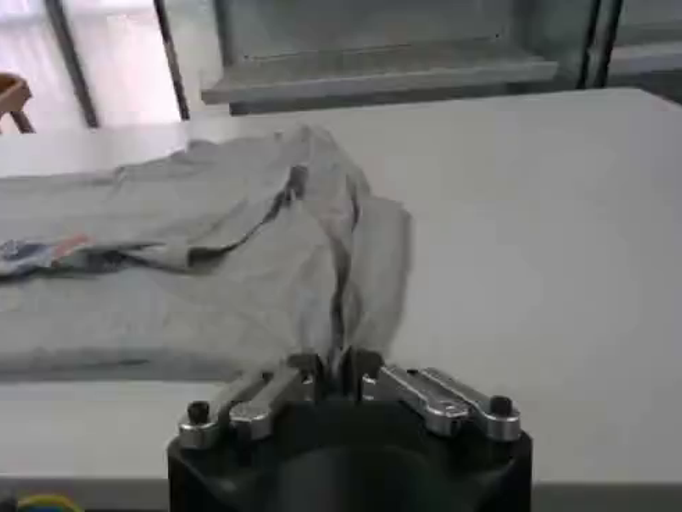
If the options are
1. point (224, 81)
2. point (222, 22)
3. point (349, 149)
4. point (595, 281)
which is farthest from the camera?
point (222, 22)

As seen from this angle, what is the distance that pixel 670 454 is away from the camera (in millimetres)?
184

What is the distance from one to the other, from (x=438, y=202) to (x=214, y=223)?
7.34 inches

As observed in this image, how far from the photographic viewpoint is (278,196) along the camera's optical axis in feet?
1.231

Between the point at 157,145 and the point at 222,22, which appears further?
the point at 222,22

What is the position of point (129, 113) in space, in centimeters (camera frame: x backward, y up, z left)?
(-184.4, 57.9, 86.2)

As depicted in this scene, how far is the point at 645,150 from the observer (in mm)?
458

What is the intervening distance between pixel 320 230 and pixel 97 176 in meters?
0.307

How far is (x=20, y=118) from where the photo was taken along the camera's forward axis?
4.967 ft

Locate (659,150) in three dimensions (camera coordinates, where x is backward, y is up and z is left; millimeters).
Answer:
(-455, 101, -307)

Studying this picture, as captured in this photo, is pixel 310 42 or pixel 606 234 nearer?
pixel 606 234

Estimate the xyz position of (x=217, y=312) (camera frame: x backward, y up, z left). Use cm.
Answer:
(-26.7, -3.3, 7.3)

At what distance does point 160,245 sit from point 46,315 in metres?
0.085

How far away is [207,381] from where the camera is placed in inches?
9.17

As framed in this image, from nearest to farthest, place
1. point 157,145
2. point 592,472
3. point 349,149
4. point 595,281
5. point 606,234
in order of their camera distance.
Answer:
point 592,472, point 595,281, point 606,234, point 349,149, point 157,145

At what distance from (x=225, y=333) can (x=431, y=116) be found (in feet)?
1.530

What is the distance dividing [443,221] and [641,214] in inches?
5.72

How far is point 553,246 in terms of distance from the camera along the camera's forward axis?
322 millimetres

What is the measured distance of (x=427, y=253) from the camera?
1.066 feet

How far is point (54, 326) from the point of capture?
10.58 inches

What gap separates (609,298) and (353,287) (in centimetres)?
14.9

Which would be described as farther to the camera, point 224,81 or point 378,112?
point 224,81

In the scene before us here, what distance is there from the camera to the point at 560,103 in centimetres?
61.8
